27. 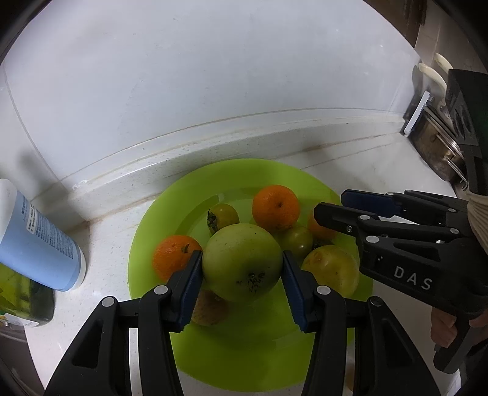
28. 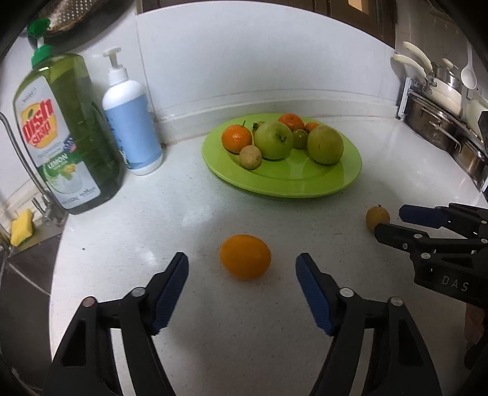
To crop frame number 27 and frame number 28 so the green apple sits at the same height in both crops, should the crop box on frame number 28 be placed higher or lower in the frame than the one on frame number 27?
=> higher
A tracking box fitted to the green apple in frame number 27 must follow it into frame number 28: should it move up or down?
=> up
